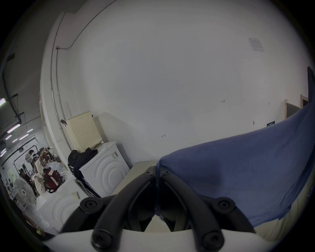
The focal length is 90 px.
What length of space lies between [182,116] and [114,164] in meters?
0.918

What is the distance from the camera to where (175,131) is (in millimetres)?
905

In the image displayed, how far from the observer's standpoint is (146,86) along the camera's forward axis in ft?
2.764

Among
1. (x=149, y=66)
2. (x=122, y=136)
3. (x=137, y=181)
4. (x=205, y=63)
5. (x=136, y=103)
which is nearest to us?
(x=137, y=181)

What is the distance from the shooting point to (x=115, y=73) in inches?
34.74

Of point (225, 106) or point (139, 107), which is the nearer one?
point (225, 106)

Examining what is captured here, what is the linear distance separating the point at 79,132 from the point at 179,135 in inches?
45.07

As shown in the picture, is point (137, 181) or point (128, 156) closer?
point (137, 181)

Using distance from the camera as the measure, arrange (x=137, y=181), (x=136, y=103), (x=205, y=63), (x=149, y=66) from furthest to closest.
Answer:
1. (x=136, y=103)
2. (x=149, y=66)
3. (x=205, y=63)
4. (x=137, y=181)

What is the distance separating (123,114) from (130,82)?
384mm

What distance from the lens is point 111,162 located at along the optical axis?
37.03 inches

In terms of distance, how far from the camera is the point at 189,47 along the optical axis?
0.592 m

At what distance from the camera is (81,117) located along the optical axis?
0.897 metres

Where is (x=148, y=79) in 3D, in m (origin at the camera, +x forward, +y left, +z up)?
(0.811, 0.091, 0.446)

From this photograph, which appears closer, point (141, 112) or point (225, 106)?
point (225, 106)

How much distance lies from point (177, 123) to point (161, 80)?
42.9 cm

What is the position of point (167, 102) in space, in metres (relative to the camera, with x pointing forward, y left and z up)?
(0.834, -0.094, 0.222)

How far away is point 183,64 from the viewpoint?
26.43 inches

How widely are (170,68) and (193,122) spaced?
531mm

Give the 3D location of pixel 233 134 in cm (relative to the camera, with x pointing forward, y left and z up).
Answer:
(71.6, -74.9, -7.6)

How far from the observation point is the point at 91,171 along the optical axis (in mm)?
675

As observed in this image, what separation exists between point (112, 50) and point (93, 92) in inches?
25.01

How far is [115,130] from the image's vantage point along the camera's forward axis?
1163 mm
